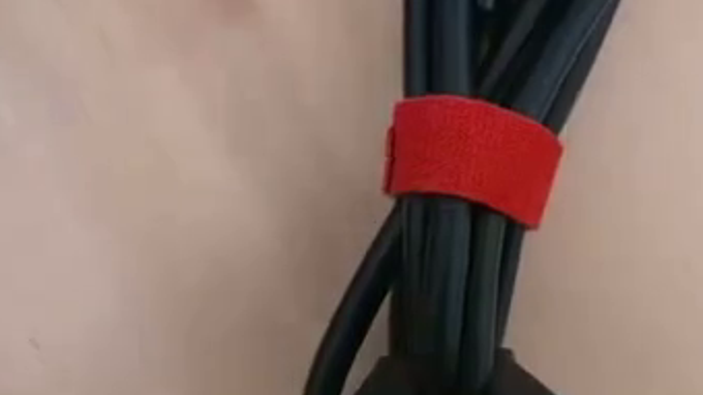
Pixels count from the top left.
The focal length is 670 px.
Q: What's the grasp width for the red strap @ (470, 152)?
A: I'd say 1.3 centimetres.
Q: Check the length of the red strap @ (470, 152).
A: That's around 2.3 centimetres.
